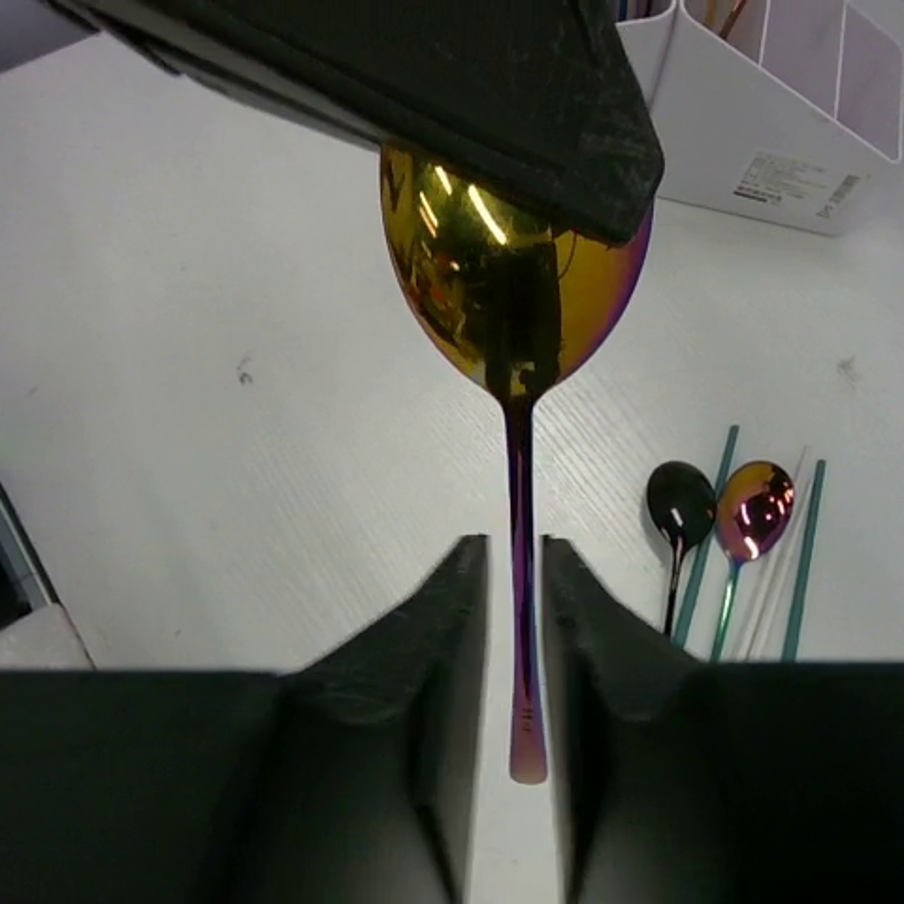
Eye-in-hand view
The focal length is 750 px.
am I lined up on the rainbow spoon at pixel <515, 283> to within 3.8 centimetres
No.
Tell the distance of the fingers tips to the white caddy at pixel <763, 132>. Give it in centimeters.
35 centimetres.
Sideways, where's the small purple-gold spoon at pixel <754, 509> compared to the fingertips, in centimeters?
13 centimetres to the right.
Distance of the black spoon at pixel <678, 500> from the gripper fingertips, in centimeters?
26 centimetres.
The small purple-gold spoon at pixel <754, 509>: how far in front of the fingers, along the direction the hand points, in centimeters?
15 centimetres.
